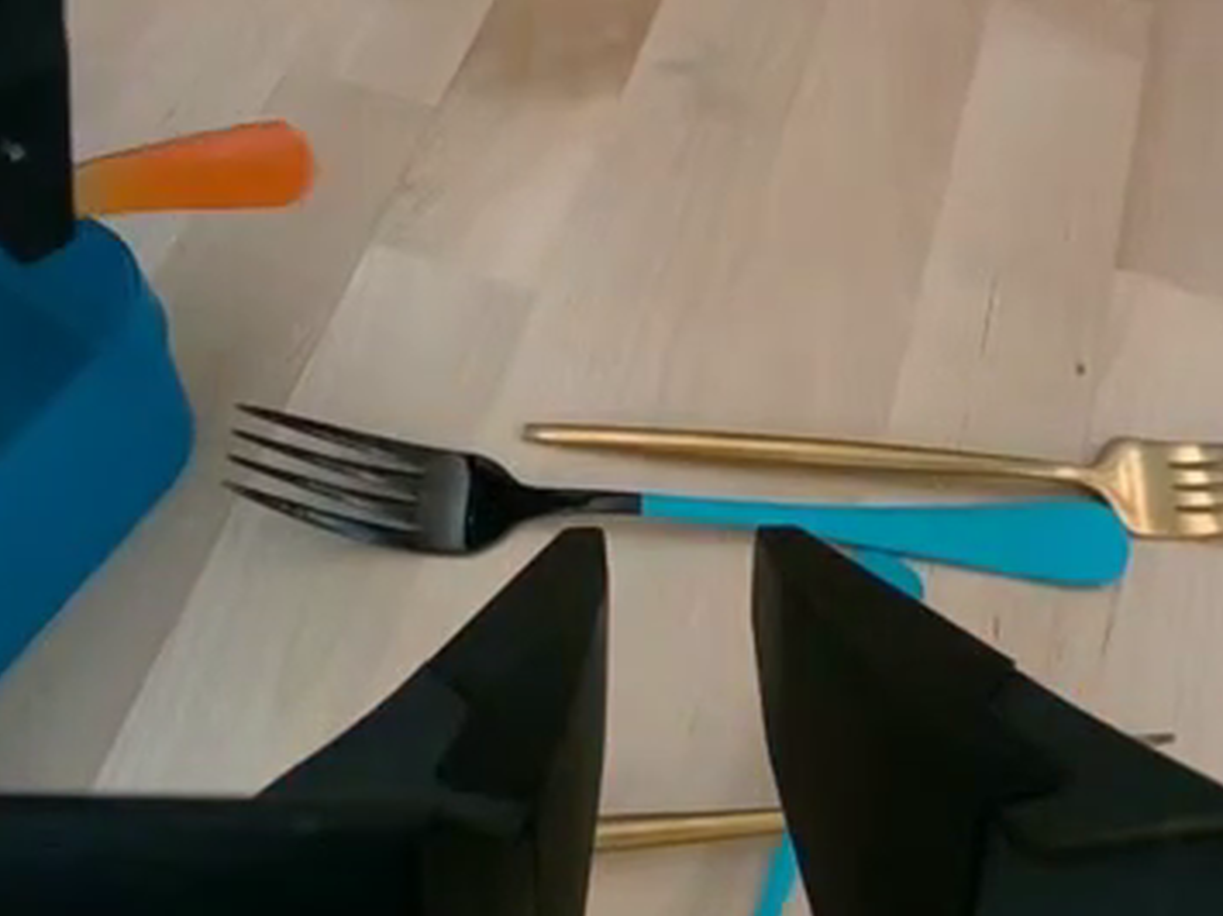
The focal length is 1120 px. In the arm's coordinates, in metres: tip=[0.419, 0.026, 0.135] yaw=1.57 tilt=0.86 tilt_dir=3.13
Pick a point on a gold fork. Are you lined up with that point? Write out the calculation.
Gold fork: pixel (942, 463)
Going straight down, the gripper lands at: (614, 796)
Gap right in the image ≈ 0.078 m
Gap up in the image ≈ 0.074 m
Image right, in the arm's axes = (cos(yaw), sin(yaw)) = (cos(1.57), sin(1.57)) = (0.001, 1.000)
Image up, in the arm's axes = (-sin(yaw), cos(yaw)) = (-1.000, 0.001)
Move = gap right * image right + gap up * image up = 0.078 * (0.001, 1.000) + 0.074 * (-1.000, 0.001) = (-0.074, 0.078) m
Goal = tip + move = (0.419, 0.026) + (-0.074, 0.078) = (0.345, 0.104) m
Length of the move = sqrt((-0.074)^2 + 0.078^2) = 0.108 m
Lined up (within 0.02 m)? 0.108 >= 0.02, so no
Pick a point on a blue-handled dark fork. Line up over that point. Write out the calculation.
Blue-handled dark fork: pixel (494, 497)
Going straight down, the gripper lands at: (614, 796)
Gap right in the image ≈ -0.028 m
Gap up in the image ≈ 0.065 m
Image right, in the arm's axes = (cos(yaw), sin(yaw)) = (cos(1.57), sin(1.57)) = (0.001, 1.000)
Image up, in the arm's axes = (-sin(yaw), cos(yaw)) = (-1.000, 0.001)
Move = gap right * image right + gap up * image up = -0.028 * (0.001, 1.000) + 0.065 * (-1.000, 0.001) = (-0.065, -0.028) m
Goal = tip + move = (0.419, 0.026) + (-0.065, -0.028) = (0.354, -0.002) m
Length of the move = sqrt((-0.065)^2 + (-0.028)^2) = 0.071 m
Lined up before the move (within 0.02 m)? 0.071 >= 0.02, so no
